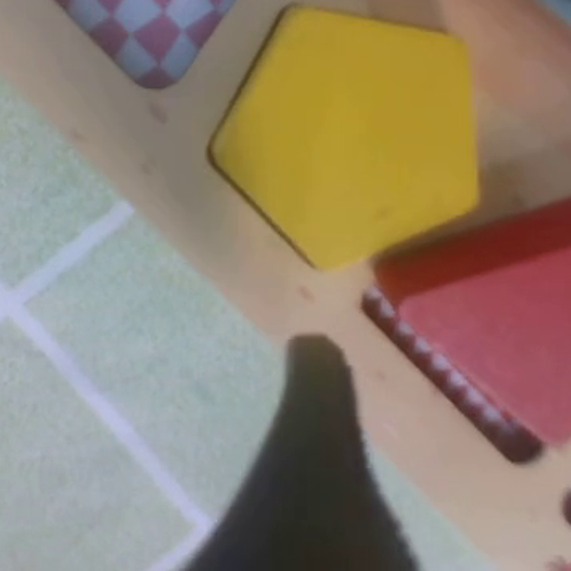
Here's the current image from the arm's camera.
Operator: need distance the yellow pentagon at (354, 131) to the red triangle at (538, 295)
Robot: 35 mm.
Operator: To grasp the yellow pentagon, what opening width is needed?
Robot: 36 mm.
